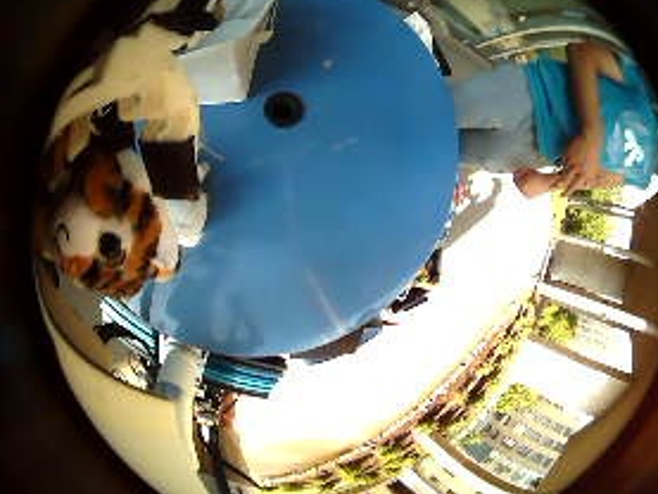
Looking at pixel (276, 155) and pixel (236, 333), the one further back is pixel (236, 333).
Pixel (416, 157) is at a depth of 0.384 m.
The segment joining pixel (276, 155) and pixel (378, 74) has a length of 0.311 m.
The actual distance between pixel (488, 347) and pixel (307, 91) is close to 6.153 m.
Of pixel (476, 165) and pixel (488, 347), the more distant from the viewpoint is pixel (488, 347).
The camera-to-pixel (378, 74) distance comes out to 0.290 m.
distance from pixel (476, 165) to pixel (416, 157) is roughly 0.371 m
